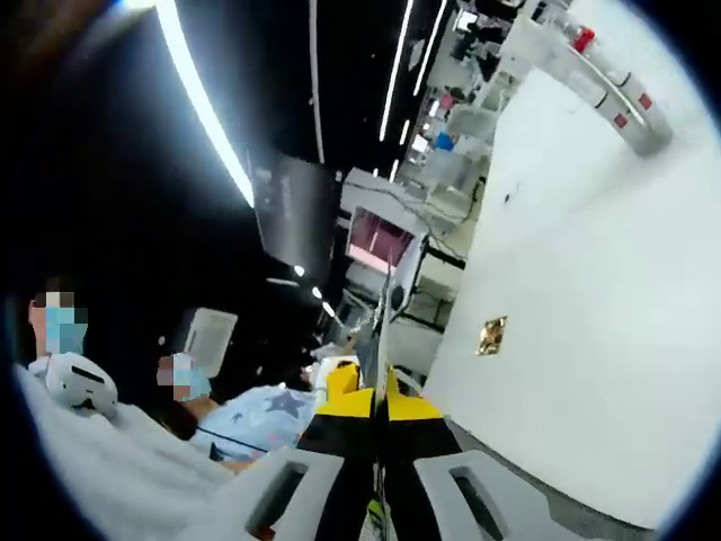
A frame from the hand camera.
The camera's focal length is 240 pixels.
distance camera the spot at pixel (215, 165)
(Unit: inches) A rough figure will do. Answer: Its depth is about 68 inches.
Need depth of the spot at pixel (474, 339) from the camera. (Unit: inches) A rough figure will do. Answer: Maybe 16 inches.
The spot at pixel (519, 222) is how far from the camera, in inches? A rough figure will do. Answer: About 16 inches from the camera.
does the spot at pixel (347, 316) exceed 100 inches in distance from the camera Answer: Yes.
